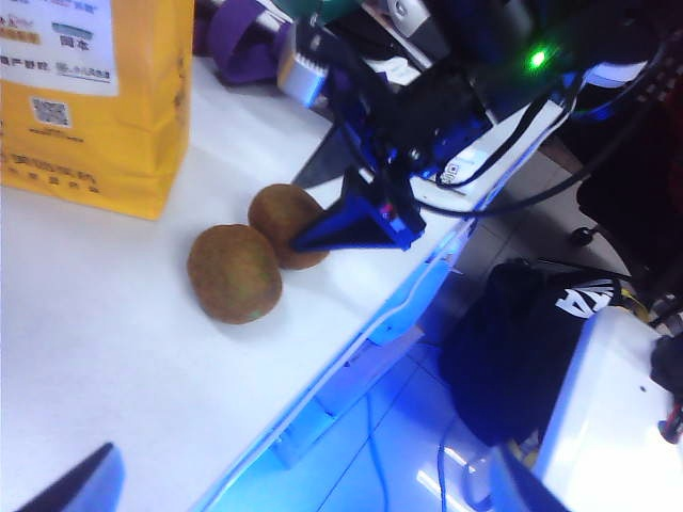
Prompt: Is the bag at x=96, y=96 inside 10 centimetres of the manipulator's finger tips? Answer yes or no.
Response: no

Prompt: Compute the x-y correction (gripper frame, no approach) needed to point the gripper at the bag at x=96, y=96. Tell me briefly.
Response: Move 13.8 centimetres to the left and 2.5 centimetres up.

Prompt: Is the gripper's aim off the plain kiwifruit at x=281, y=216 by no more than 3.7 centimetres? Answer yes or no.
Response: no

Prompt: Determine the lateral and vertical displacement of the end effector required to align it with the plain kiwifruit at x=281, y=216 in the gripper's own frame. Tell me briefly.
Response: Move 4.4 centimetres to the left and 6.5 centimetres down.

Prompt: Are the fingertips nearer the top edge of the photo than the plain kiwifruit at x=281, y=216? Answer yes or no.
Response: No.

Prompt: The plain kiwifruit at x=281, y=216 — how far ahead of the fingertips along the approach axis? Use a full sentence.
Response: In the pointing direction, the distance still to close between the jaws and the plain kiwifruit at x=281, y=216 is 25.7 centimetres.

